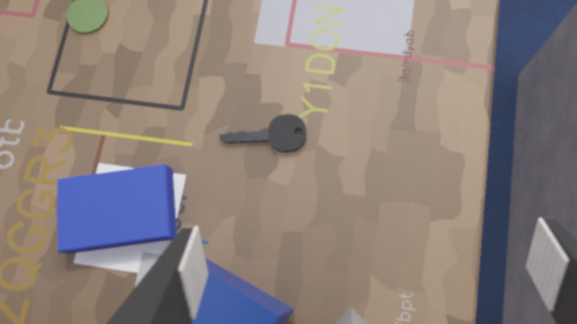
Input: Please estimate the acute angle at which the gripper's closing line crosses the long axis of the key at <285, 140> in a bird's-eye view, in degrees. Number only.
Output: 1
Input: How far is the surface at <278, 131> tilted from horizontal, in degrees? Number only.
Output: 0
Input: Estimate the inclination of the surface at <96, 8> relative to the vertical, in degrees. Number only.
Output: 90
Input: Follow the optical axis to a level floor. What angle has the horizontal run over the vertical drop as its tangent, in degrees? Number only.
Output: 16
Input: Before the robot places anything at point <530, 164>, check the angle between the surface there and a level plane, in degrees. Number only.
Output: 90
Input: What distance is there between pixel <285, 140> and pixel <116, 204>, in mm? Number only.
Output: 84
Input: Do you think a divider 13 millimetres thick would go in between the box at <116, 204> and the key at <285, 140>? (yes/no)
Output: Yes.
